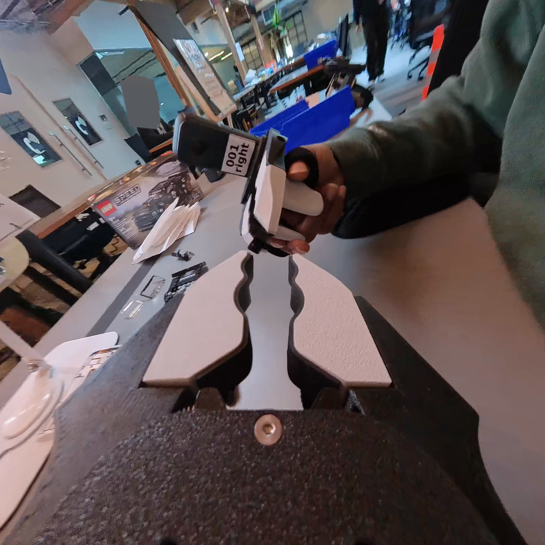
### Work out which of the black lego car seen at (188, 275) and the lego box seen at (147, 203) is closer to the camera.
The black lego car

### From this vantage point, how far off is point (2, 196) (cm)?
28.6 cm

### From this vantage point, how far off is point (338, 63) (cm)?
75.0 cm

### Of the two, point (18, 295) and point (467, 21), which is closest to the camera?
Point (467, 21)

